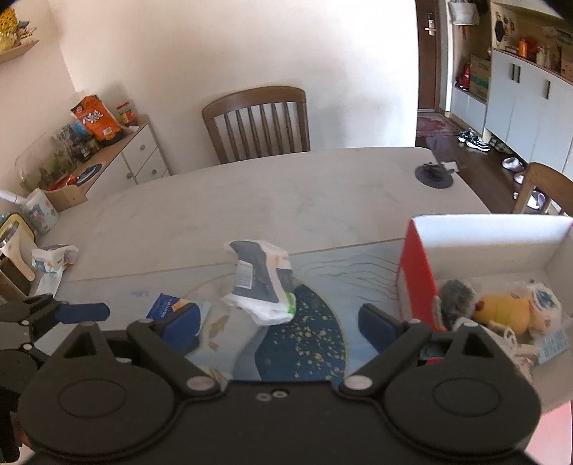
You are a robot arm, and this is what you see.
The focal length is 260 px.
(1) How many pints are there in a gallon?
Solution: Eight pints.
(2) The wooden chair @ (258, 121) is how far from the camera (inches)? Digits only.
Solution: 44.1
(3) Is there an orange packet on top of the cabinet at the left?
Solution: Yes, there is.
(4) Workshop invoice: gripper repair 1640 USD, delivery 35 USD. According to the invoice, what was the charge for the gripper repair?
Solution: 1640 USD.
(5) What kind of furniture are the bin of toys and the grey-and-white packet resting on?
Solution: A table.
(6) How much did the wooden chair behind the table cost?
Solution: The photo can't tell.
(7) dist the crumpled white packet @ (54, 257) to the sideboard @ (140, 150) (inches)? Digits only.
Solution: 29.9
